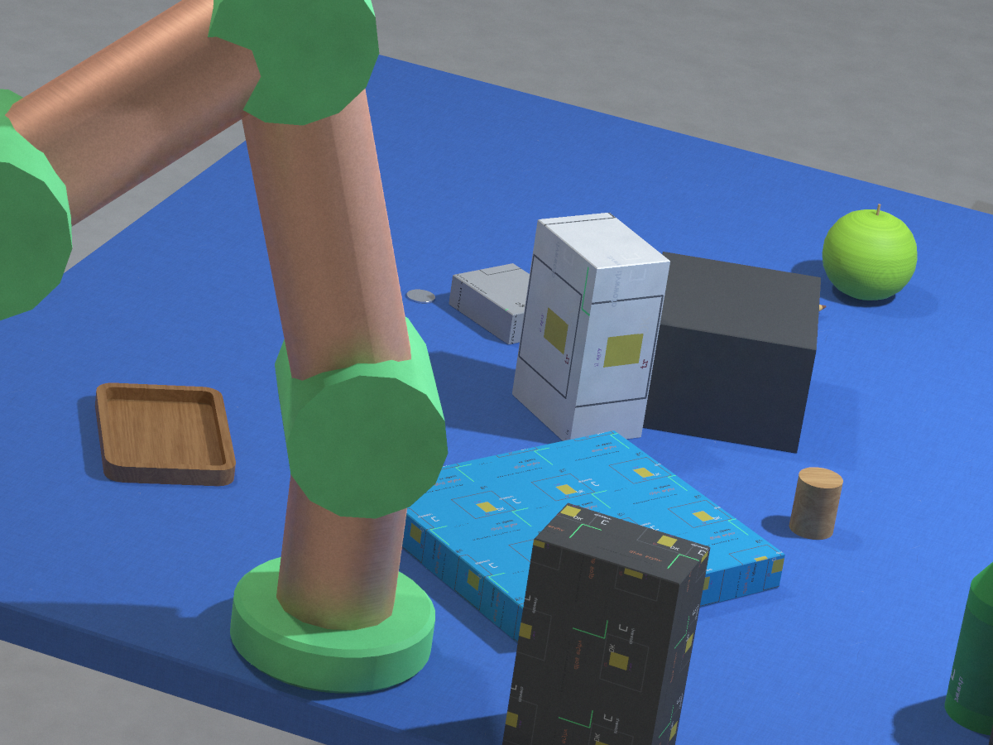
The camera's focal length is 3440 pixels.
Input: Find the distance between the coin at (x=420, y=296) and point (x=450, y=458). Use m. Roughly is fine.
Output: 0.3 m
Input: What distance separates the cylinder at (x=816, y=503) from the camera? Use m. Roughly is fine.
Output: 2.6 m
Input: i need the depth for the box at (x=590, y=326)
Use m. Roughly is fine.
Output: 2.7 m
